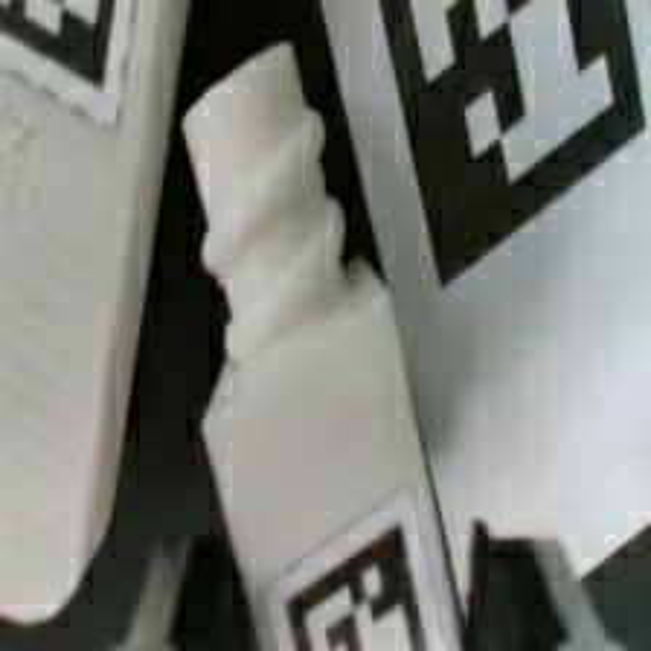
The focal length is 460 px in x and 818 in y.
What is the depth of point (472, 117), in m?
0.094
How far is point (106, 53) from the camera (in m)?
0.069
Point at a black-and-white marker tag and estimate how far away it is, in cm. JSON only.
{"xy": [370, 588], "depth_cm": 7.3}
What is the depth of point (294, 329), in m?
0.069
